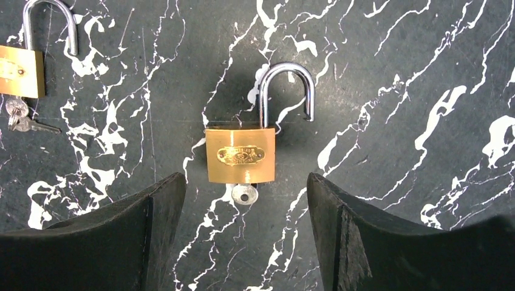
Operator: If you scanned the image starting at its right edge, which would you reach last, the key at <25, 125> or the brass padlock at <240, 148>?
Robot: the key
Operator: Suppose someone rolled the key at <25, 125> directly at the brass padlock at <240, 148>. Would it head toward the left or right of the photo?
Robot: right
